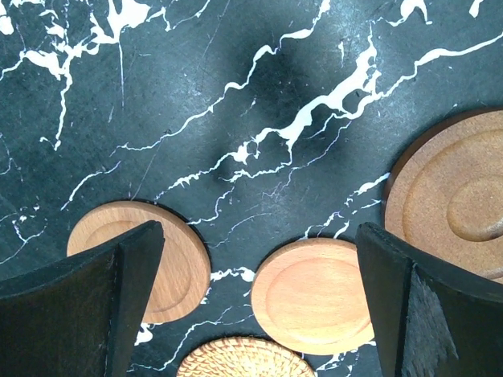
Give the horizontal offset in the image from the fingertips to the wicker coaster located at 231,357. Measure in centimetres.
left: 2.4 centimetres
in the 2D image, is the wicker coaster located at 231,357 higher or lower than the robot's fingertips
lower
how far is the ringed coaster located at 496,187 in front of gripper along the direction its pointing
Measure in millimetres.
34 millimetres
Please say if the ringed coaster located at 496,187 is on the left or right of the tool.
right
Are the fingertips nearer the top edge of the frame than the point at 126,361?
yes
